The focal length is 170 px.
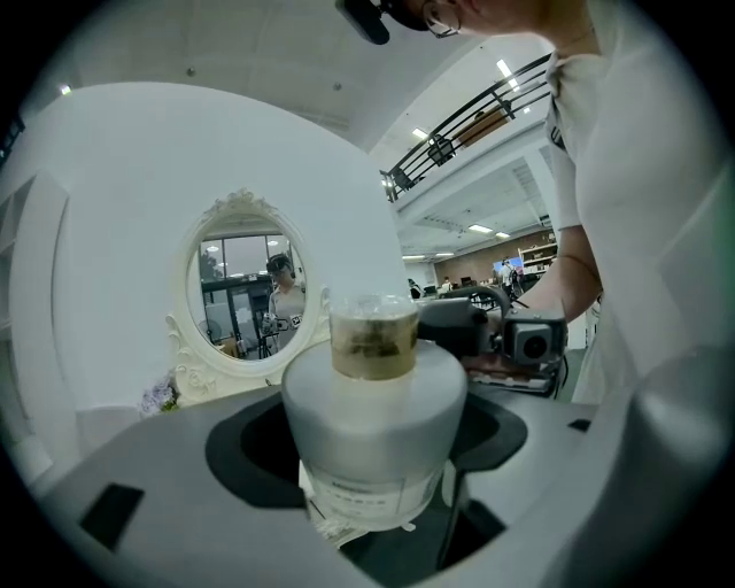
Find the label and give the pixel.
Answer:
(361, 500)

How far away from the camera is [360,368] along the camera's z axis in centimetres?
7.6

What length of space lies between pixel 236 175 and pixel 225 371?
2.475 feet

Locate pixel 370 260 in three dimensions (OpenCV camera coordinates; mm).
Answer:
(10, -173, 873)

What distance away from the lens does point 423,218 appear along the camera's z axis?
328.7 centimetres

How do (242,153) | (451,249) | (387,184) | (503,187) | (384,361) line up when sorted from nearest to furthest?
(384,361) < (242,153) < (503,187) < (387,184) < (451,249)

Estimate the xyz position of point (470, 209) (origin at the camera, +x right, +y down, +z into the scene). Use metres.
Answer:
(2.078, -1.725, 3.032)

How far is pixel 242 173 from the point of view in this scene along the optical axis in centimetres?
53.8

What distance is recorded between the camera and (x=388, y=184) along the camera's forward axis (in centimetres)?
325.0

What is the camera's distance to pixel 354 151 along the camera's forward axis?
0.936m

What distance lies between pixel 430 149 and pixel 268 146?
3.038 metres

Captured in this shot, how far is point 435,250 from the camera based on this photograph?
5.014 metres

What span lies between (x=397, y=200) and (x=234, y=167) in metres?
3.119

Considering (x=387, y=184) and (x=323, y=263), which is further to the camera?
(x=387, y=184)

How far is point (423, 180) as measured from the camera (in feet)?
8.634

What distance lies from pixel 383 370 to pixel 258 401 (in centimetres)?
6.9

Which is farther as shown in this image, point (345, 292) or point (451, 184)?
point (451, 184)

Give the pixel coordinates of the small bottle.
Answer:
[373,415]

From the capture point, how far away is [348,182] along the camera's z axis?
34.09 inches
